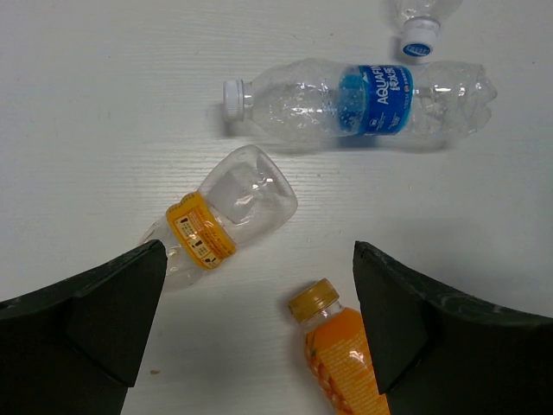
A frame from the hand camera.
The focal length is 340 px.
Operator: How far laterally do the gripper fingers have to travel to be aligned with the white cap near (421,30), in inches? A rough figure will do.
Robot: 6 in to the right
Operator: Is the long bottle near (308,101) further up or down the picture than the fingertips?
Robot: up
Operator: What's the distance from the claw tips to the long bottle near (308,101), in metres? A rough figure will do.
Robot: about 0.15 m
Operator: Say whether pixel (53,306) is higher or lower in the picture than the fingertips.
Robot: lower
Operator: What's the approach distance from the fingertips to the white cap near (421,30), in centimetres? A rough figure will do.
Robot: about 24 cm
